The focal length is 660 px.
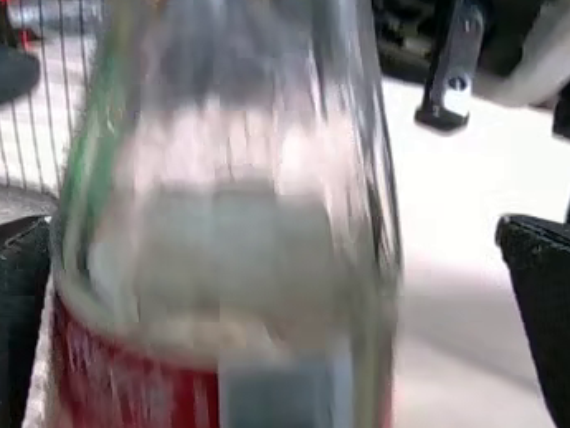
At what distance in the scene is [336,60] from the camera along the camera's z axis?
84mm

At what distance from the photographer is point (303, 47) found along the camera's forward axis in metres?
0.082

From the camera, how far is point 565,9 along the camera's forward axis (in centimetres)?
17.1

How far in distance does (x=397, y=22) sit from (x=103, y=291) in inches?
5.25

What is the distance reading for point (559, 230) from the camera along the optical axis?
9.2 centimetres

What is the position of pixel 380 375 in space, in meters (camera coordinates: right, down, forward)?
(0.013, 0.022, 0.090)

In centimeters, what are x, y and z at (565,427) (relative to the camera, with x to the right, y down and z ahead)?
(3.6, 2.7, 8.8)

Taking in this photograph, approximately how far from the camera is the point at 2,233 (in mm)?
84

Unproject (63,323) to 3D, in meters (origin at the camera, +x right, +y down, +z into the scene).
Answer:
(-0.028, 0.014, 0.080)

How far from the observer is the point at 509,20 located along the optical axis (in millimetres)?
179

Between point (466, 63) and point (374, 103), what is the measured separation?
0.265ft

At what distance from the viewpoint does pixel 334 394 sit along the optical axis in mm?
83

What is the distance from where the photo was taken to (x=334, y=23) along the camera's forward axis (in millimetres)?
83

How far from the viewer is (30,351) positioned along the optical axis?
86 mm
